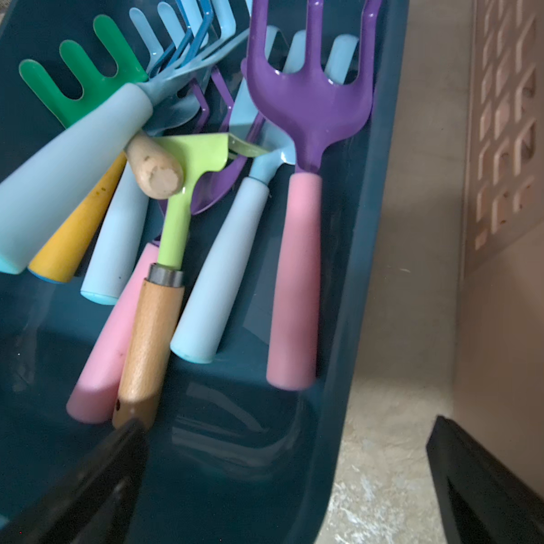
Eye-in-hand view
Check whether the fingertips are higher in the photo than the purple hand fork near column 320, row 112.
no
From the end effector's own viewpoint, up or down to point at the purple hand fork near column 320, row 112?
up
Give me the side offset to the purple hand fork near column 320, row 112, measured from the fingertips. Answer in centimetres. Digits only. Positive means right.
1.6
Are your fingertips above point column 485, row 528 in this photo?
yes
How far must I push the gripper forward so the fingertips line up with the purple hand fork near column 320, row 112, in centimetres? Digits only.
13.2
